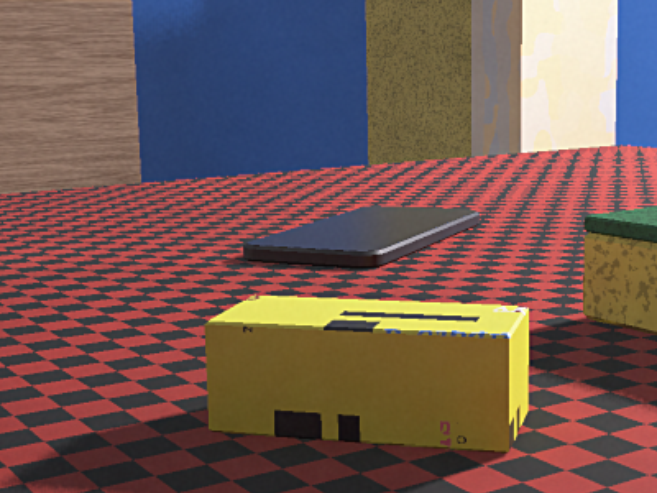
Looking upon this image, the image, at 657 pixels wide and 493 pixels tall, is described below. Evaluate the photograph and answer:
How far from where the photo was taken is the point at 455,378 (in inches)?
11.35

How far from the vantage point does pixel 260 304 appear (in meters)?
0.33

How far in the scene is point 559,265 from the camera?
536 millimetres

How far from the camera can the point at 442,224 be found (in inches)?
24.22

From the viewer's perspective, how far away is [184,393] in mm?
348

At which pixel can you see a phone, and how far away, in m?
(362, 237), 0.578 m

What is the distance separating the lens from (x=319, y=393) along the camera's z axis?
0.984 ft

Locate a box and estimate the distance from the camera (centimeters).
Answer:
[370,372], 29.5 centimeters

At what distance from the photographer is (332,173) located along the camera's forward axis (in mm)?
965

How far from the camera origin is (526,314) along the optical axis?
1.019 ft
